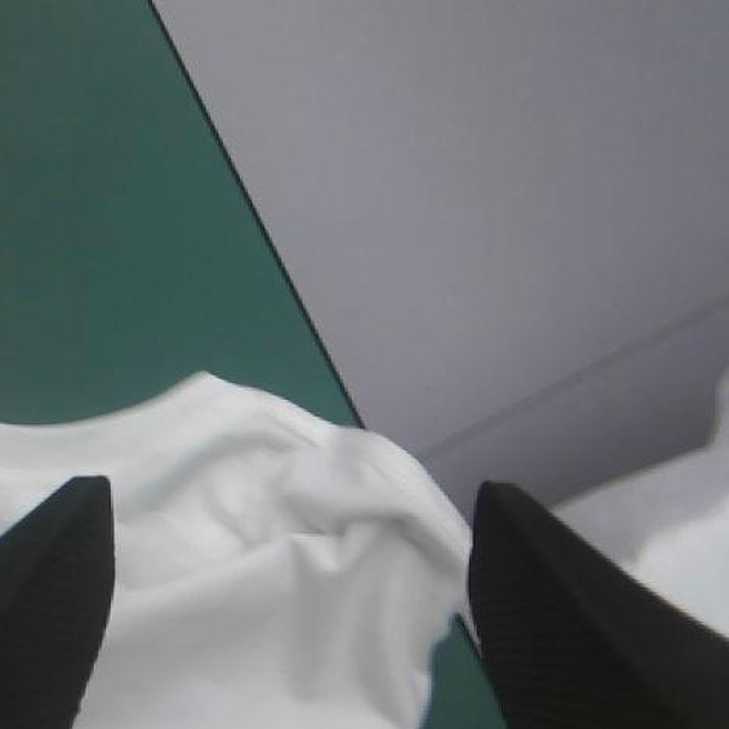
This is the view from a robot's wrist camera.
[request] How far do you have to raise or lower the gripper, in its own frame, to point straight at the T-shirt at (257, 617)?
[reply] It's 13.6 centimetres down.
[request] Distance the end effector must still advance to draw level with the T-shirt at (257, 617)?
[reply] Roughly 13.7 centimetres ahead of the tips.
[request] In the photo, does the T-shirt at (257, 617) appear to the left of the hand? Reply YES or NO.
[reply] YES.
